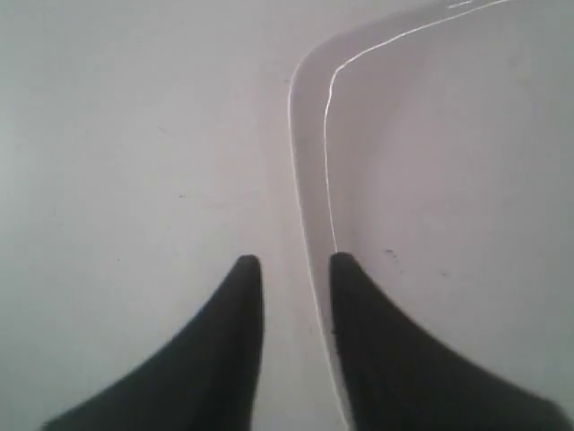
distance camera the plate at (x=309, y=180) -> 27.1cm
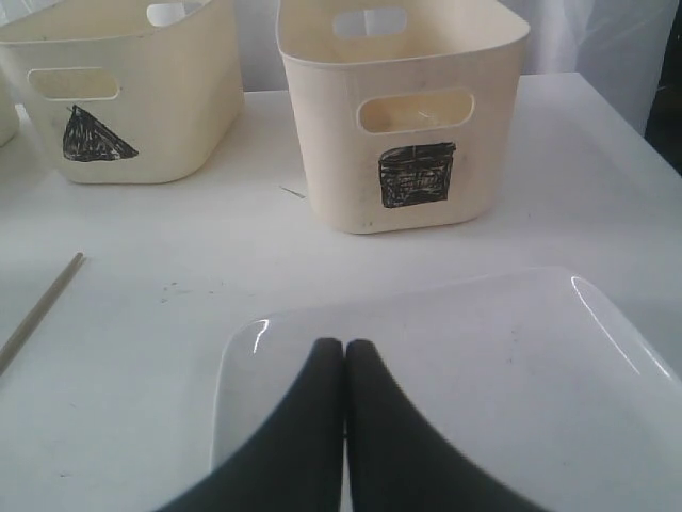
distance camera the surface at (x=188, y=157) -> 54.1cm
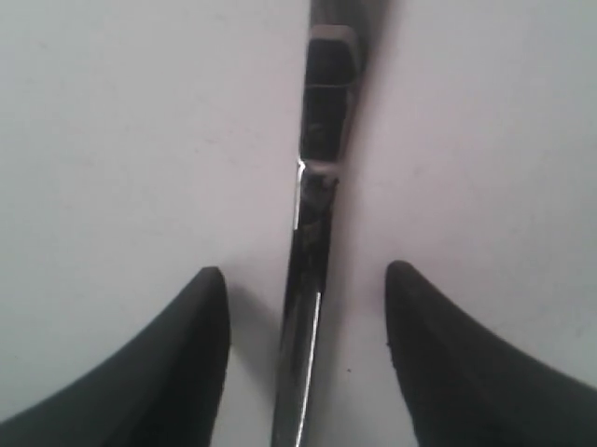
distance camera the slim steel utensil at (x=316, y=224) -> 12.2cm
